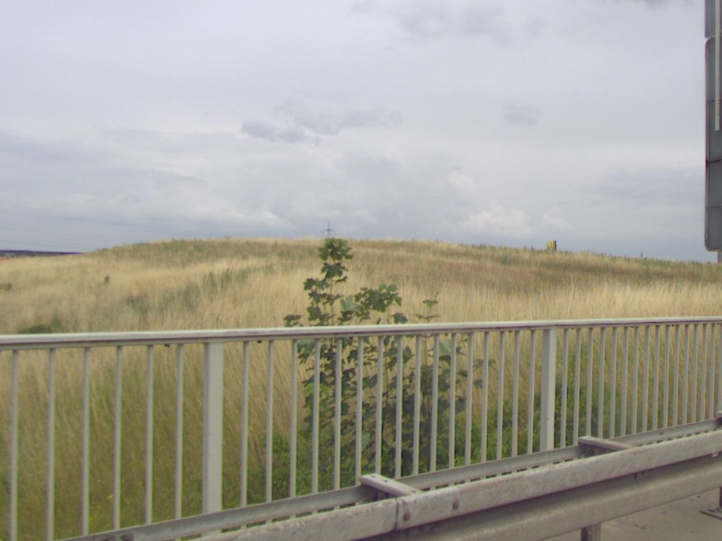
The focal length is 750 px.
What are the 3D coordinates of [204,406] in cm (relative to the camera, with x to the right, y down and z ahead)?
(-276, 236, 1389)

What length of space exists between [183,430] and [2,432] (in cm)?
500

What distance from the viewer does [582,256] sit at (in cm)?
4531

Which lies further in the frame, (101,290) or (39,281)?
(39,281)

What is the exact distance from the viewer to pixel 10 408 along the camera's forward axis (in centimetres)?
1715

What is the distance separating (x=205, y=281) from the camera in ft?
97.8

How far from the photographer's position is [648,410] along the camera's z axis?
725 centimetres

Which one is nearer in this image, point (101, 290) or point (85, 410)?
point (85, 410)

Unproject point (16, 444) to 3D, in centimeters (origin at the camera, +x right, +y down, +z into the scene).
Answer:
(-654, 326, 1535)

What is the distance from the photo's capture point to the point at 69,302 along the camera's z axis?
29.3m

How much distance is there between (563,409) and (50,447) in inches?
439

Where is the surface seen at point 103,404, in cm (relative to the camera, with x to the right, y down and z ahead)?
(-516, 264, 1602)

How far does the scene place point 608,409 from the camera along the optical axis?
7.12 meters

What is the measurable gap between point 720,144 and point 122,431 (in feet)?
38.2

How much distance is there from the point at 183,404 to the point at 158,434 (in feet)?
3.87

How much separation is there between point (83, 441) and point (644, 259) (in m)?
36.1

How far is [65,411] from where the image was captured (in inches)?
618

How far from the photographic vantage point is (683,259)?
42.6 m

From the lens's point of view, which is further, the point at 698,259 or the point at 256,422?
the point at 698,259

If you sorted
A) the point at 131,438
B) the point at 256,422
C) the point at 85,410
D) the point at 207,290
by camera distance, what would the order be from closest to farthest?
the point at 256,422 < the point at 131,438 < the point at 85,410 < the point at 207,290

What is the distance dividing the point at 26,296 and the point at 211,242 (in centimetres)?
2122

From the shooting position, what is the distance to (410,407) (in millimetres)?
10339

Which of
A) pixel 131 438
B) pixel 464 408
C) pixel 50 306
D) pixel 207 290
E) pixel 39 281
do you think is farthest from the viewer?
pixel 39 281
